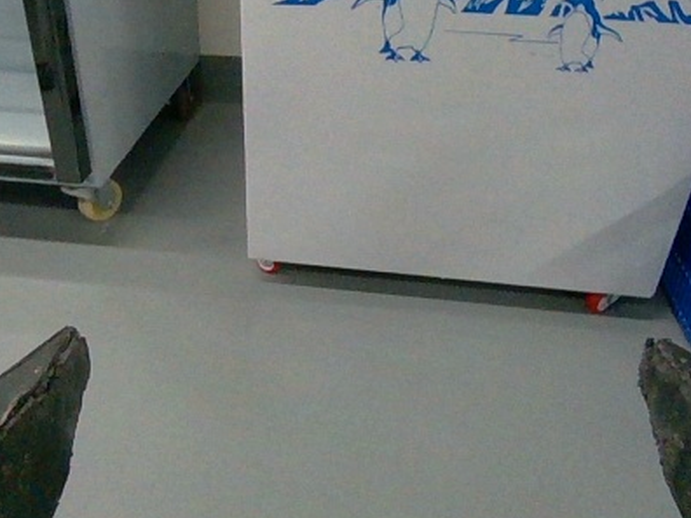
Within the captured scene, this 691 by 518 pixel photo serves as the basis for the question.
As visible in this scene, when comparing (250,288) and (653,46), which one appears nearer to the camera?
(653,46)

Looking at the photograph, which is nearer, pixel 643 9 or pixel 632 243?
pixel 643 9

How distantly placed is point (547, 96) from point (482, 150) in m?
0.091

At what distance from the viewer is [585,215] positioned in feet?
2.725

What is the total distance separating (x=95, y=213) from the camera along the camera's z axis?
1.005 metres

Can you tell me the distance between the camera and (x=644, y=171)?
0.794 metres

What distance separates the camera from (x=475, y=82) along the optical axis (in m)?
0.749

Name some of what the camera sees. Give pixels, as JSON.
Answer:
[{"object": "floor", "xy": [320, 482]}]

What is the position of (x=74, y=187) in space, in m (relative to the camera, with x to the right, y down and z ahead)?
(-0.365, -0.096, 0.909)

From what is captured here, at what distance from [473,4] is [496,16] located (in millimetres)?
27

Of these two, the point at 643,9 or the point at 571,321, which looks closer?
the point at 643,9

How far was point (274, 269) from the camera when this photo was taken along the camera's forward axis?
953 mm

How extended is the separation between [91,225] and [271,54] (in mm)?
434

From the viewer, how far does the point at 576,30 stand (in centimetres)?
70.5

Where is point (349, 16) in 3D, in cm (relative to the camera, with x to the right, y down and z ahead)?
(0.4, -25.4, 71.6)

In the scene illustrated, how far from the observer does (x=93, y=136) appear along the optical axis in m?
0.852

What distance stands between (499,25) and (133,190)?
25.41 inches

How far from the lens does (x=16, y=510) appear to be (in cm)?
8.0
